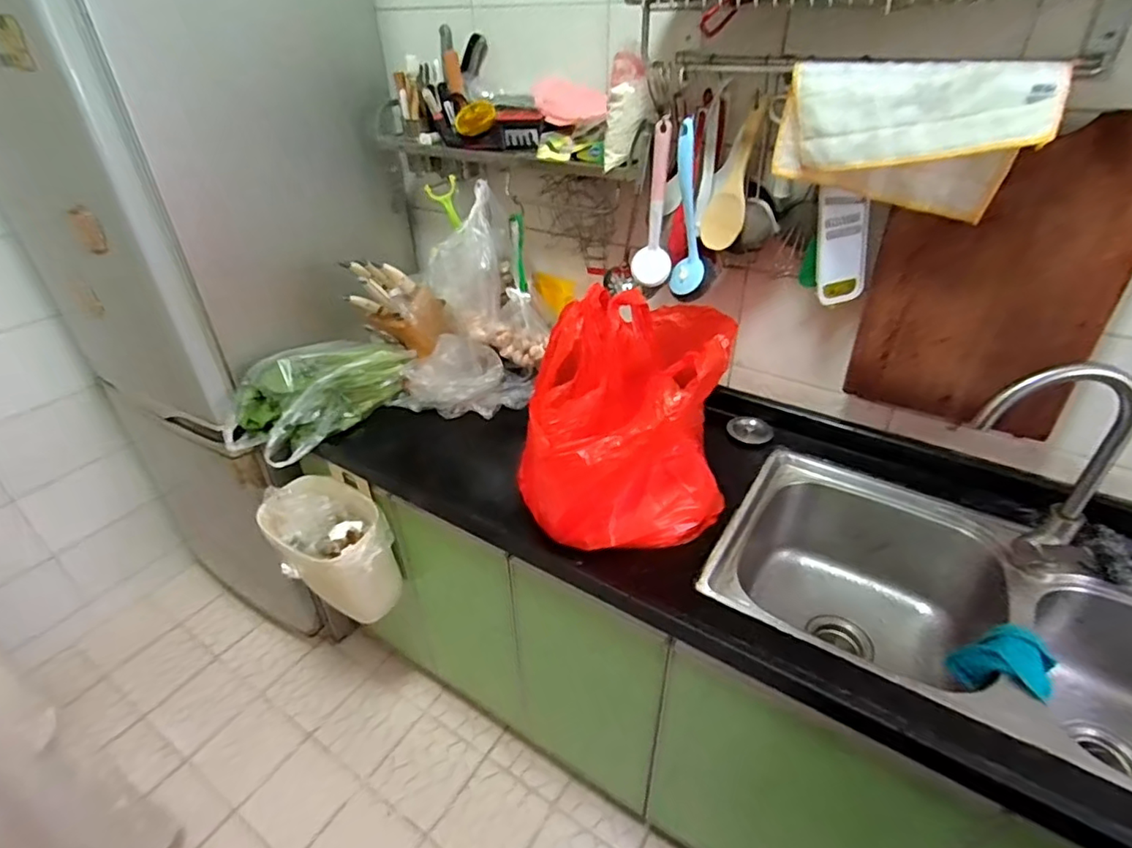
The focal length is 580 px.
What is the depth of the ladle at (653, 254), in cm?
97.0
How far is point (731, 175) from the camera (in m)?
0.93
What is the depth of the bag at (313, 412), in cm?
120.6
